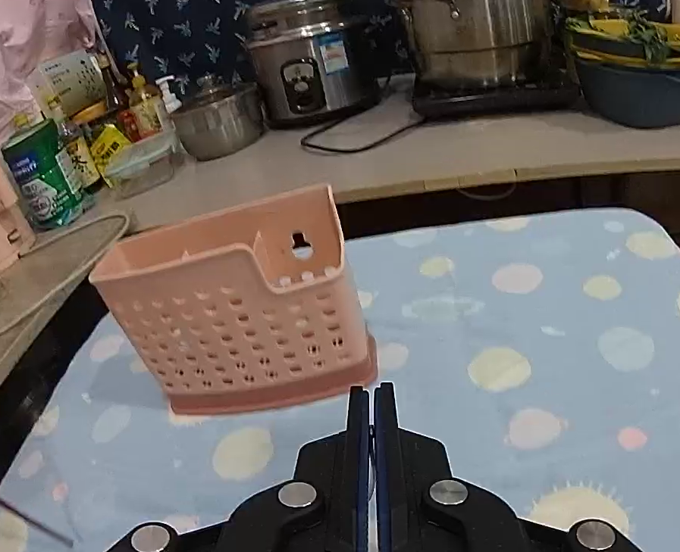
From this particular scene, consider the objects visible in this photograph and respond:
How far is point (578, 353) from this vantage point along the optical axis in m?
0.322

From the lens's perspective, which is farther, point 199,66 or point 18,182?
point 199,66

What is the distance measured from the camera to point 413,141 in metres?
0.693

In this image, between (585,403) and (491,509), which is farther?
(585,403)

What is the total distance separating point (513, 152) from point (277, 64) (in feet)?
1.577

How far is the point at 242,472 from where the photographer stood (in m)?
0.319

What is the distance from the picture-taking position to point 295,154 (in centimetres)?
77.7

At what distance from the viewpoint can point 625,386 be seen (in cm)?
28.2

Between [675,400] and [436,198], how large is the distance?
1.336 feet

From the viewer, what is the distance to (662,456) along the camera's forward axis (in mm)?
228

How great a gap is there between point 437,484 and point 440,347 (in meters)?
0.305

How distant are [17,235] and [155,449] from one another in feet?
1.873

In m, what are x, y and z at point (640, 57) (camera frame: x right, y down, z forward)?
(0.402, -0.303, 0.491)

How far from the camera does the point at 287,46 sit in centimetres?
79.0

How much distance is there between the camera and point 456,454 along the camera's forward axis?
28.5 cm

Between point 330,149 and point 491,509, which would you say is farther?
point 330,149

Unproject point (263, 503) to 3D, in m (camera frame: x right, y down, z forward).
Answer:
(-0.014, 0.039, 0.073)

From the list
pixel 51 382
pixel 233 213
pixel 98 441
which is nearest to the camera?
pixel 233 213

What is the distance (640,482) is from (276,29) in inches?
34.14

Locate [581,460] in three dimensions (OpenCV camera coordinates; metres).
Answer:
(0.150, 0.116, 0.250)

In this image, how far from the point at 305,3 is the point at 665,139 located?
0.651 m

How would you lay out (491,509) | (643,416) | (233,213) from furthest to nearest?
(233,213) > (643,416) > (491,509)

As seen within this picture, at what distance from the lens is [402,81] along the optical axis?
1067mm
